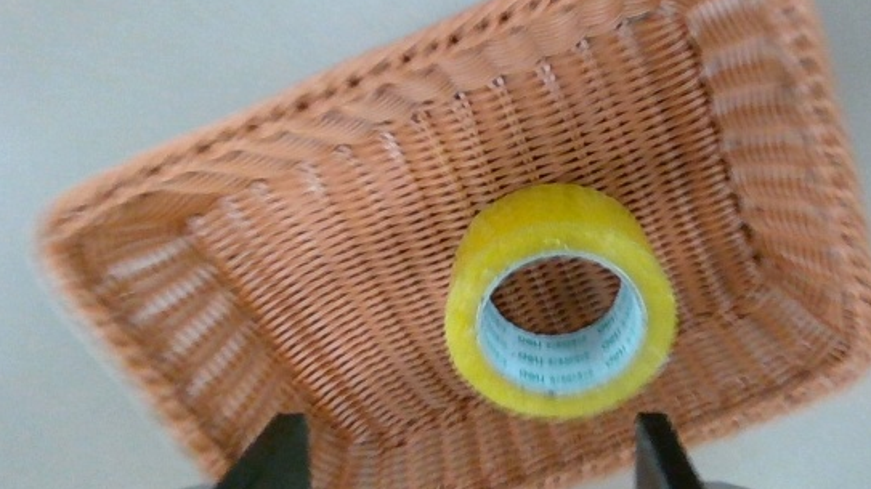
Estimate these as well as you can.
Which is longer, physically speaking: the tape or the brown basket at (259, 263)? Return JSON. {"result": "brown basket"}
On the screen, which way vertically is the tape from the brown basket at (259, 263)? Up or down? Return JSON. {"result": "down"}
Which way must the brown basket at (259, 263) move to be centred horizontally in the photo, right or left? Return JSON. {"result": "right"}
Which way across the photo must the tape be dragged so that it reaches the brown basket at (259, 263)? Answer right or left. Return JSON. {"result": "left"}
